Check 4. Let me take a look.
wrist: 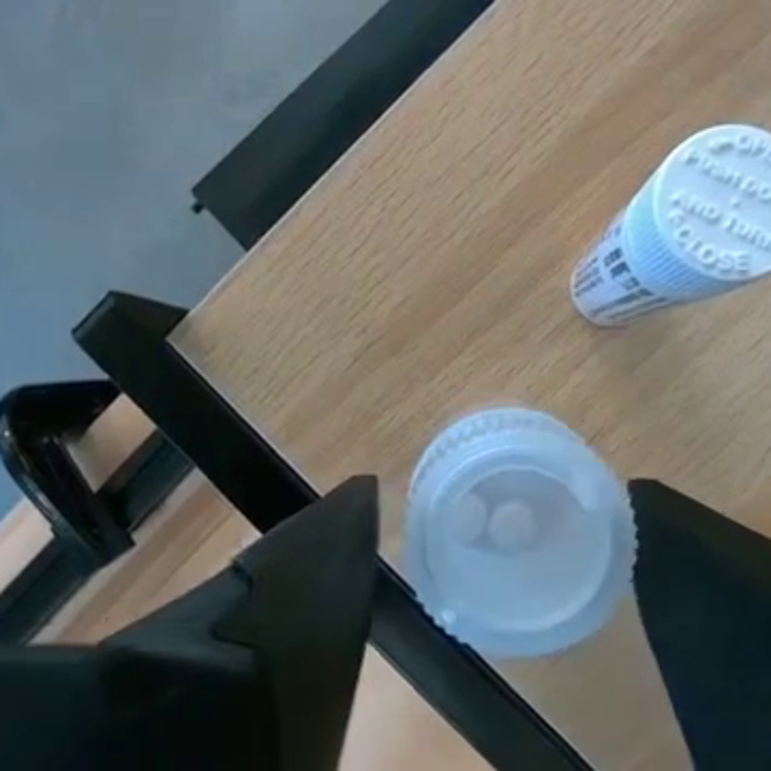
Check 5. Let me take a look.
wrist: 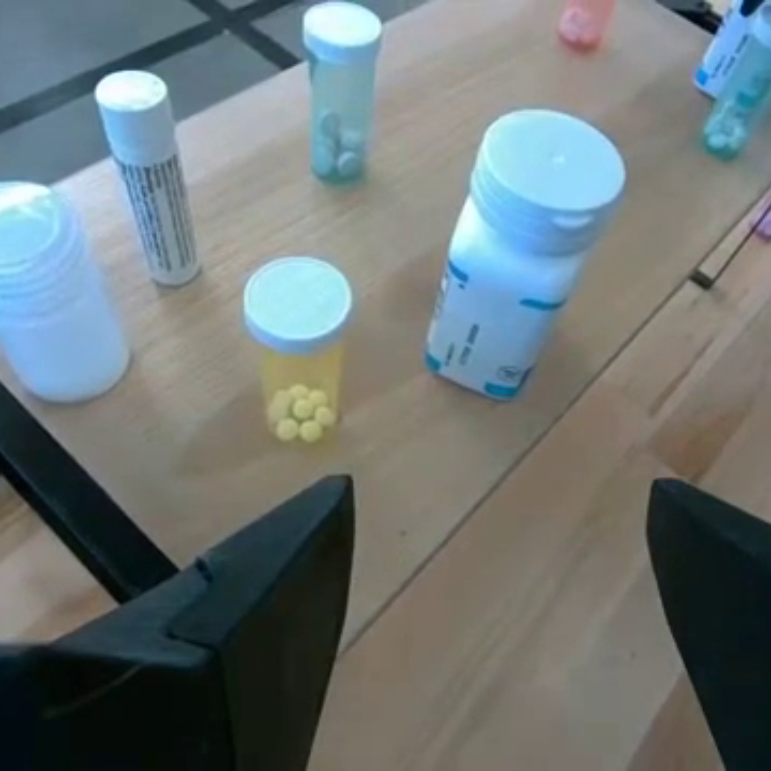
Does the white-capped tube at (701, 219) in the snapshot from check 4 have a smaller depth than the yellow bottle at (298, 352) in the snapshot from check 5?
yes
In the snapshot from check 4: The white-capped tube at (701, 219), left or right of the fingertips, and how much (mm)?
18 to the right
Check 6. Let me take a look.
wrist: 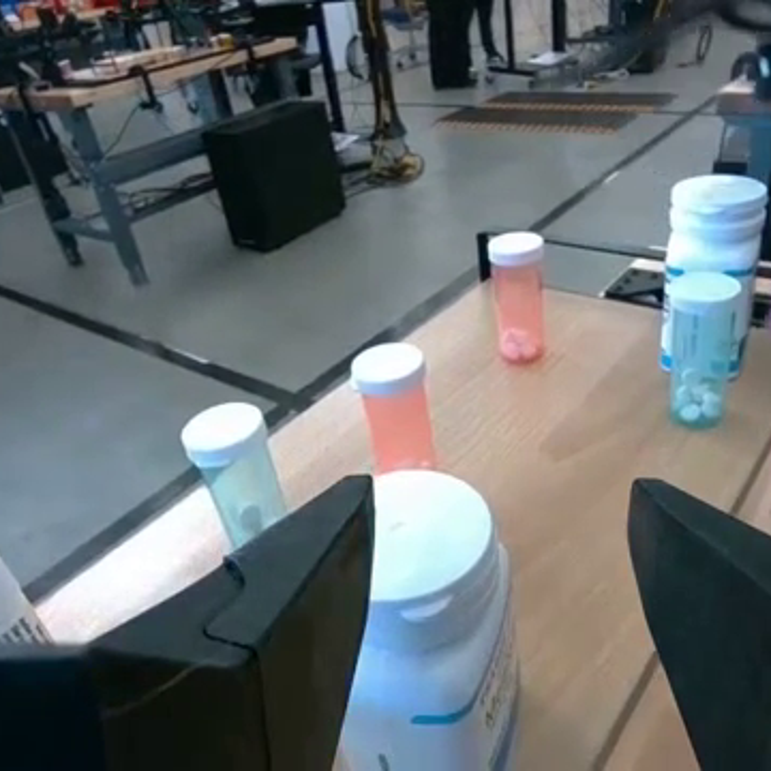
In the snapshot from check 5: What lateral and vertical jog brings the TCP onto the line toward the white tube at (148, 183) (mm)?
98 to the left, 44 up
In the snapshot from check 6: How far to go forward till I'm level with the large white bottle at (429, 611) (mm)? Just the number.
14
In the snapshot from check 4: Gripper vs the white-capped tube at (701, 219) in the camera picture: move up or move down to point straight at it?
up
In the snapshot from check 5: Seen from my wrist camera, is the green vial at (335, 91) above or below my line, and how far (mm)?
72 up
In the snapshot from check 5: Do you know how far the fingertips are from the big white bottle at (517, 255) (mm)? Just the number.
93
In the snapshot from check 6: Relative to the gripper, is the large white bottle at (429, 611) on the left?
yes
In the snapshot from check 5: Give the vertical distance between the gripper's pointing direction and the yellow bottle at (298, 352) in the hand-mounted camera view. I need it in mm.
6 up
